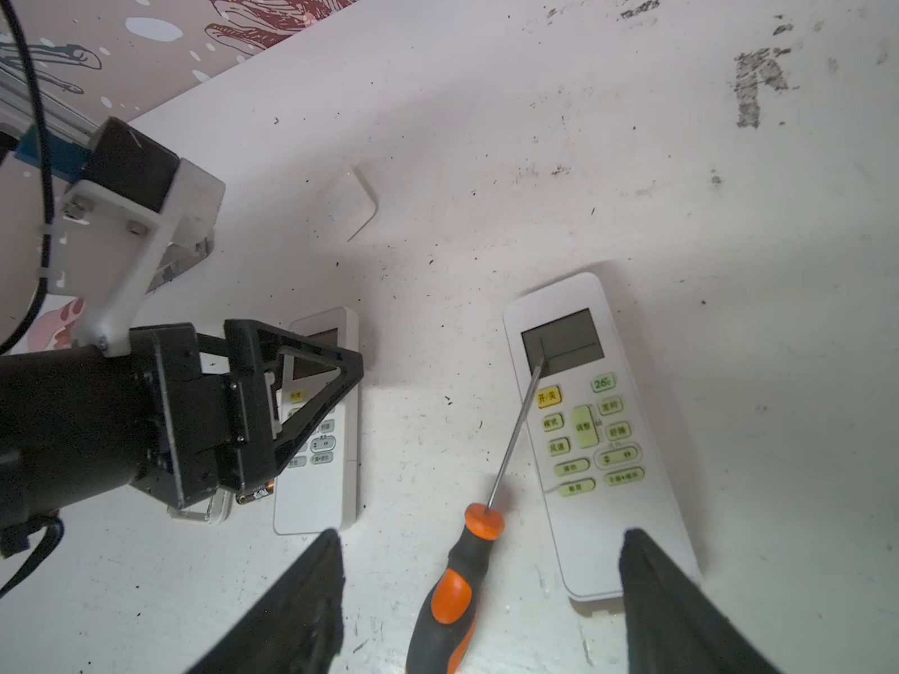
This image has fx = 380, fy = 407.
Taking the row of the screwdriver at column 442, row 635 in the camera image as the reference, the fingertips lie above it.
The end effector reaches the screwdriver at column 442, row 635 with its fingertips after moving 1.7 cm left, 9.7 cm down and 3.0 cm forward.
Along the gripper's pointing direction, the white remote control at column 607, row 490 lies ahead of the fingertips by 5.3 cm.
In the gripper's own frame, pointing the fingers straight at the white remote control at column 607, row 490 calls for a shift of 5.4 cm right and 4.1 cm down.
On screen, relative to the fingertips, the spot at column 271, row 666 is lower.
